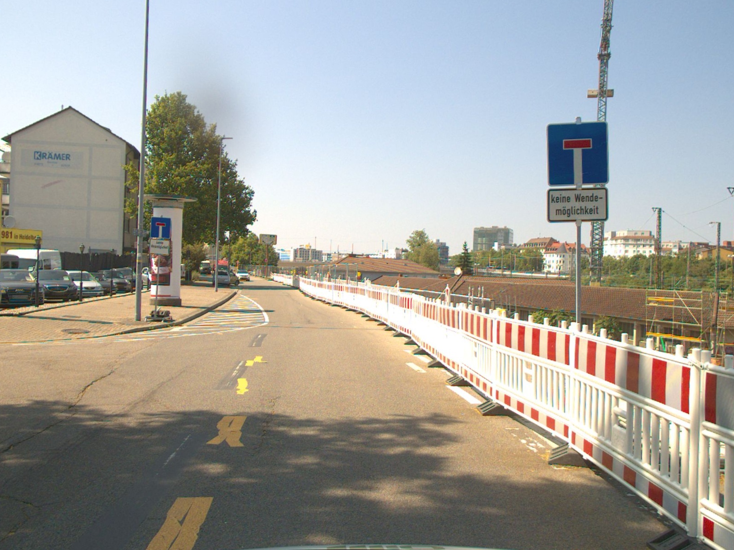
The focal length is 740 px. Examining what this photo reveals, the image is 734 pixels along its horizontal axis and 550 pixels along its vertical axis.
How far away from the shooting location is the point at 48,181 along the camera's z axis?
66.9 meters

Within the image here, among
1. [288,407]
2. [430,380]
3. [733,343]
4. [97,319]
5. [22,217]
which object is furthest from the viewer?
[22,217]

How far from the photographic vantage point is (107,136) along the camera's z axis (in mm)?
67700

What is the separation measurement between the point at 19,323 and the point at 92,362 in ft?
28.4

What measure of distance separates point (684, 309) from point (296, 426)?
50.3 meters

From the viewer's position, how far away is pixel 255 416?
310 inches

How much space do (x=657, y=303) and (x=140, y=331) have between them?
4061cm

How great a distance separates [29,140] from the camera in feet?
219

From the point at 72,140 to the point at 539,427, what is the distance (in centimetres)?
6763

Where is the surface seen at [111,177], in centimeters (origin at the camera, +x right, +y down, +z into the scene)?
(-2361, -860, 6785)

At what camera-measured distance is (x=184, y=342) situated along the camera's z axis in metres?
16.6

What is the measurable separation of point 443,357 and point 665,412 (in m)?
7.74

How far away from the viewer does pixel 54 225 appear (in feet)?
220

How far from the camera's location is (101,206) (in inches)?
2666

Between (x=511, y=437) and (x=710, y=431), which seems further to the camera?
(x=511, y=437)

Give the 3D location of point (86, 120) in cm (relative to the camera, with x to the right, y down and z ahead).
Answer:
(-2583, -1354, 6735)

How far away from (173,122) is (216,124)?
515 centimetres

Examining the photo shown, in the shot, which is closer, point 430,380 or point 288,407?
point 288,407

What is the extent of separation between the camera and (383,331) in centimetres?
2047

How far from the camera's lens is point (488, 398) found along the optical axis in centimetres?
930

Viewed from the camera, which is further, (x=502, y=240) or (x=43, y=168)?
(x=43, y=168)

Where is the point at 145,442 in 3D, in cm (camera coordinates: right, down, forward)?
(-200, 144, 663)

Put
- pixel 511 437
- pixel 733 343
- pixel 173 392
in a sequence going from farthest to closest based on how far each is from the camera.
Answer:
pixel 733 343 → pixel 173 392 → pixel 511 437
